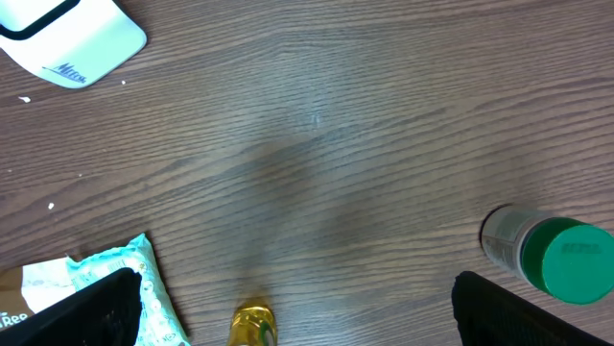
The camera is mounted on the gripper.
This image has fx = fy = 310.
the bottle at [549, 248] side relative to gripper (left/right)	right
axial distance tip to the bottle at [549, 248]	126mm
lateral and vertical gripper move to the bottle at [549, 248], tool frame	193mm to the right, 85mm down
